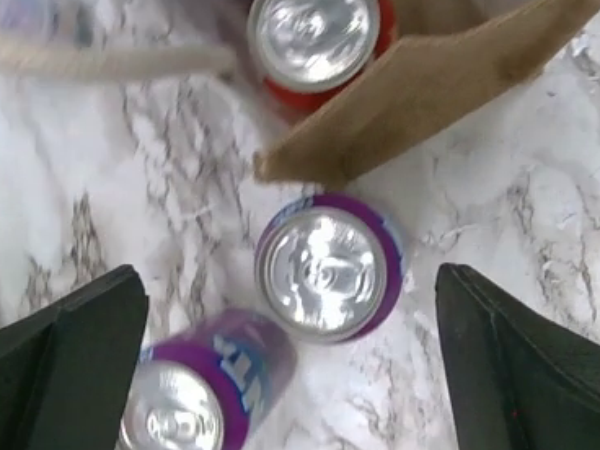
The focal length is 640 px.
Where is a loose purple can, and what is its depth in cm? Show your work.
Pixel: (330, 269)
Endpoints: (329, 194), (329, 343)
Size in pixels = 343 − 194 = 149 px
True size ≈ 6.1 cm
Distance from the camera = focal length × true size ÷ size in pixels = 640 × 6.1 ÷ 149 = 26.2 cm
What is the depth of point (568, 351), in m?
0.09
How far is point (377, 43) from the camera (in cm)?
25.8
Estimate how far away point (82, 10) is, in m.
0.40
